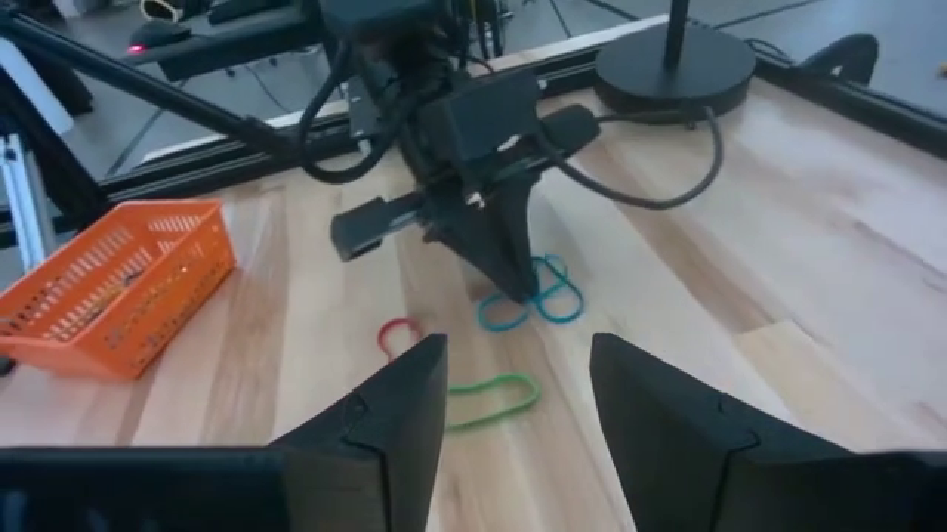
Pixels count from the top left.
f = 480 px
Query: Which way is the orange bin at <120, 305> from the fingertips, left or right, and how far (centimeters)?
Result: left by 23.8 cm
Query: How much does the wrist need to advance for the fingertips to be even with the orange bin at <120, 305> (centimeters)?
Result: 18.1 cm
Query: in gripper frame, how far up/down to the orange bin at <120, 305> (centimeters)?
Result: down by 7.3 cm
